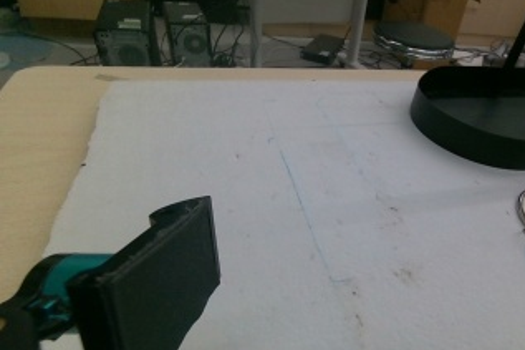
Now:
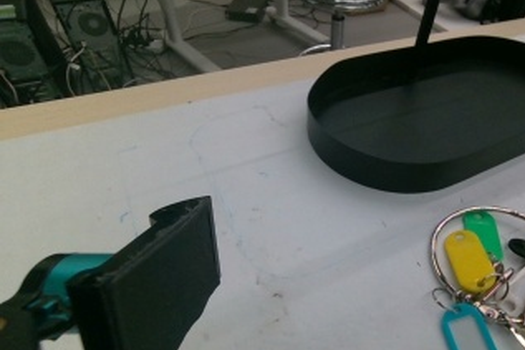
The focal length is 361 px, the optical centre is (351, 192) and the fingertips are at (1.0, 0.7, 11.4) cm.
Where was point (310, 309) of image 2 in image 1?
[420, 222]
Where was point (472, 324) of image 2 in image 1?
out of view
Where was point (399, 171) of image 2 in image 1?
[494, 144]
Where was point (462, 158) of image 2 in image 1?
out of view
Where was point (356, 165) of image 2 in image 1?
[456, 136]
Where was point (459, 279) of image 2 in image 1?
out of view
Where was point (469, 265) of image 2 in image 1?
out of view
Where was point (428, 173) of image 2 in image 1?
[517, 150]
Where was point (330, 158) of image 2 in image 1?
[430, 131]
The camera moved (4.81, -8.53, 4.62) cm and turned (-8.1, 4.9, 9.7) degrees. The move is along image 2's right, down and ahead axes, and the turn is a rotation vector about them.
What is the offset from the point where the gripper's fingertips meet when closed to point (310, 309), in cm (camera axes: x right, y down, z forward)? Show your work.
Same point in image 1: (420, 222)
Lens distortion: small
Corrected for the turn = (420, 222) rotated by (8.1, -4.9, -9.7) degrees = (388, 162)
Disparity in y = 162 - 309 = -147 px
Pixels from centre = 162 - 192 = -30 px
Depth = (focal length · move down - pixels from centre · move ahead) / disparity = (361 · (-8.53) - (-30) · 4.62) / (-147) = (-3079.33 - (-138.6)) / (-147) = -2940.73 / (-147) = 20.0 cm
Right of the camera = (x - centre x) · depth / focal length = (310 - 351) · 20.0 / 361 = -2.3 cm
Down from the camera = (y - centre y) · depth / focal length = (309 - 192) · 20.0 / 361 = 6.5 cm
From the fingertips = (right, down, depth) - fingertips = (-2.3, 6.5, 20.0) - (1.0, 0.7, 11.4) = (-3.3, 5.8, 8.6) cm
Would the fingertips close on that exact spot? no
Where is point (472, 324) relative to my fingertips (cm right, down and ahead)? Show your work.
Same point in image 1: out of view, so can't triangulate
Depth ≈ 19.7 cm
Right of the camera = (x - centre x) · depth / focal length = (472 - 351) · 19.7 / 361 = 6.6 cm
Down from the camera = (y - centre y) · depth / focal length = (324 - 192) · 19.7 / 361 = 7.2 cm
From the fingertips = (right, down, depth) - fingertips = (6.6, 7.2, 19.7) - (1.0, 0.7, 11.4) = (5.6, 6.5, 8.3) cm
Would the fingertips close on that exact spot? no
